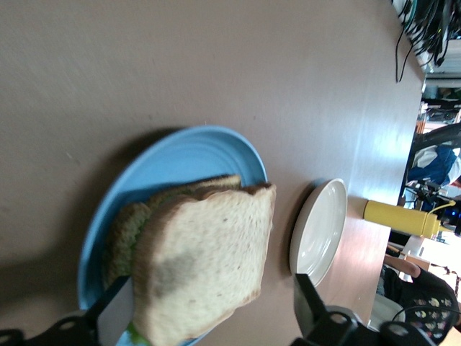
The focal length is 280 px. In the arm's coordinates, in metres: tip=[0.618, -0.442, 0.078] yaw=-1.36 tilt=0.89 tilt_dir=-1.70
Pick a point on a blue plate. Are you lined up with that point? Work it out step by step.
Blue plate: pixel (197, 153)
Spot straight below the gripper: (190, 267)
Gap right in the image ≈ 0.063 m
Gap up in the image ≈ 0.052 m
Image right, in the arm's axes = (cos(yaw), sin(yaw)) = (cos(-1.36), sin(-1.36)) = (0.209, -0.978)
Image up, in the arm's axes = (-sin(yaw), cos(yaw)) = (0.978, 0.209)
Move = gap right * image right + gap up * image up = 0.063 * (0.209, -0.978) + 0.052 * (0.978, 0.209) = (0.064, -0.051) m
Target = tip + move = (0.618, -0.442) + (0.064, -0.051) = (0.682, -0.493) m
Length of the move = sqrt(0.064^2 + (-0.051)^2) = 0.082 m
Lined up (within 0.02 m)? 0.082 >= 0.02, so no
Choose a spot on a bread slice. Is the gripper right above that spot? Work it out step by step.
Bread slice: pixel (200, 252)
Spot straight below the gripper: (190, 267)
Gap right in the image ≈ 0.009 m
Gap up in the image ≈ 0.006 m
Image right, in the arm's axes = (cos(yaw), sin(yaw)) = (cos(-1.36), sin(-1.36)) = (0.209, -0.978)
Image up, in the arm's axes = (-sin(yaw), cos(yaw)) = (0.978, 0.209)
Move = gap right * image right + gap up * image up = 0.009 * (0.209, -0.978) + 0.006 * (0.978, 0.209) = (0.008, -0.008) m
Target = tip + move = (0.618, -0.442) + (0.008, -0.008) = (0.626, -0.450) m
Length of the move = sqrt(0.008^2 + (-0.008)^2) = 0.011 m
Lined up (within 0.02 m)? 0.011 < 0.02, so yes
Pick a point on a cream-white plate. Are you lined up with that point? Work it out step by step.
Cream-white plate: pixel (318, 231)
Spot straight below the gripper: (190, 267)
Gap right in the image ≈ 0.346 m
Gap up in the image ≈ -0.159 m, after correcting for the viewing angle (in raw pixels, the point is above the landing spot)
Image right, in the arm's axes = (cos(yaw), sin(yaw)) = (cos(-1.36), sin(-1.36)) = (0.209, -0.978)
Image up, in the arm's axes = (-sin(yaw), cos(yaw)) = (0.978, 0.209)
Move = gap right * image right + gap up * image up = 0.346 * (0.209, -0.978) + (-0.159) * (0.978, 0.209) = (-0.083, -0.372) m
Target = tip + move = (0.618, -0.442) + (-0.083, -0.372) = (0.535, -0.814) m
Length of the move = sqrt((-0.083)^2 + (-0.372)^2) = 0.381 m
Lined up (within 0.02 m)? 0.381 >= 0.02, so no
